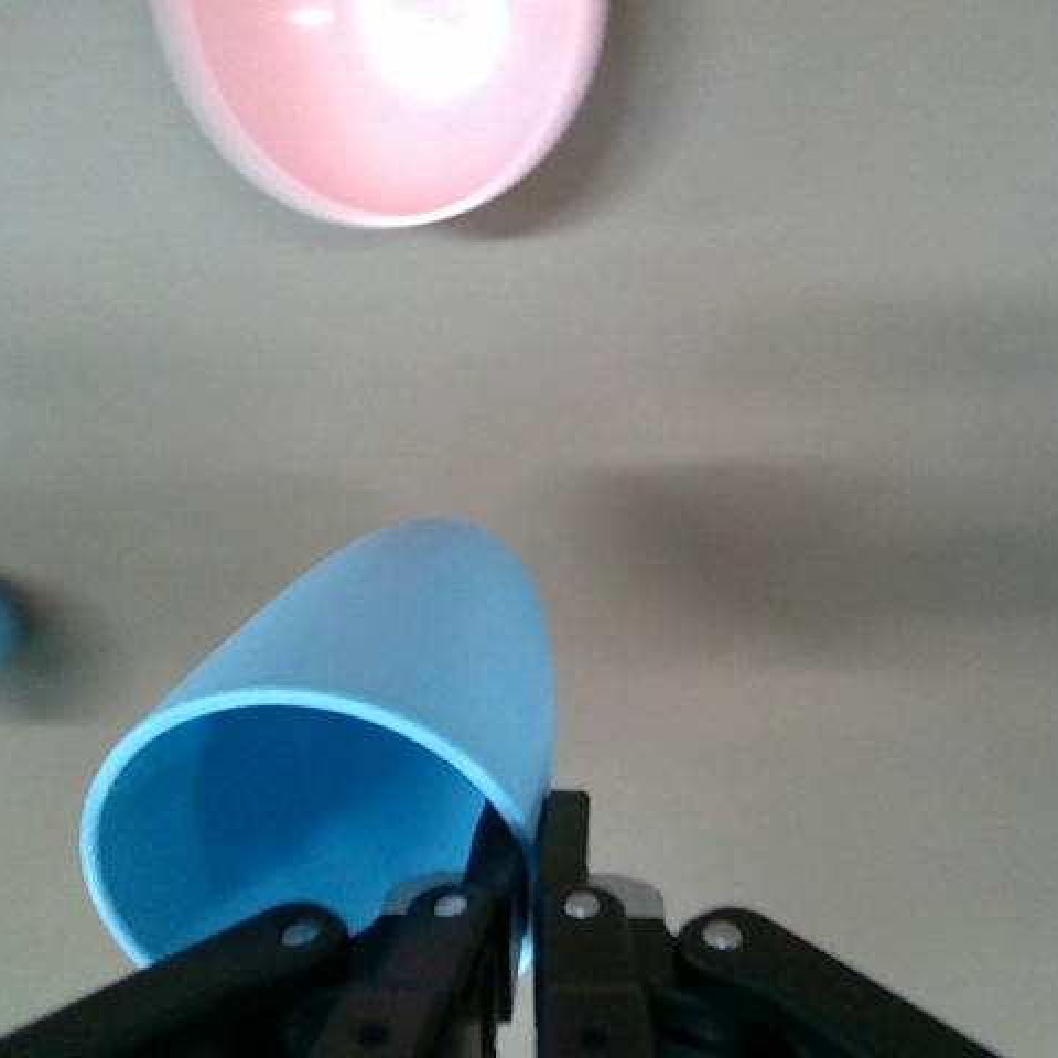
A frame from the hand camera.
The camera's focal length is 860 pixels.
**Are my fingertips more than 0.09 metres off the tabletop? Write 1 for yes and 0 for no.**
1

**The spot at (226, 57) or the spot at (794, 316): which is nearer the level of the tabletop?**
the spot at (794, 316)

